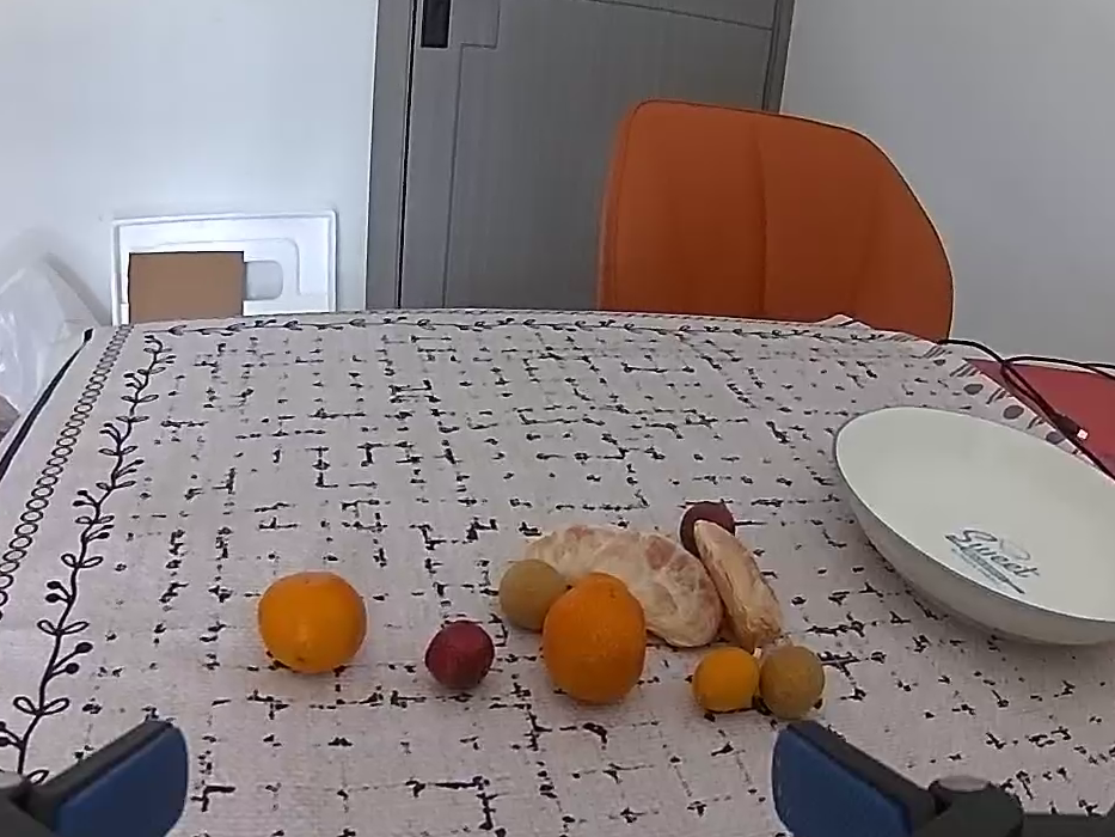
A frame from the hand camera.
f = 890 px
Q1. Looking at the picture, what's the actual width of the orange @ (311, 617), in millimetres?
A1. The orange @ (311, 617): about 38 mm.

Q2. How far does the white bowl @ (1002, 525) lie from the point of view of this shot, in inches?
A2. Depth: 17.0 in.

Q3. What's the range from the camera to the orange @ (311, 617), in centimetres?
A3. It's roughly 30.1 cm from the lens.

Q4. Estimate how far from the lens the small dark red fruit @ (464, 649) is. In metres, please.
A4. The small dark red fruit @ (464, 649) sits about 0.305 m away.

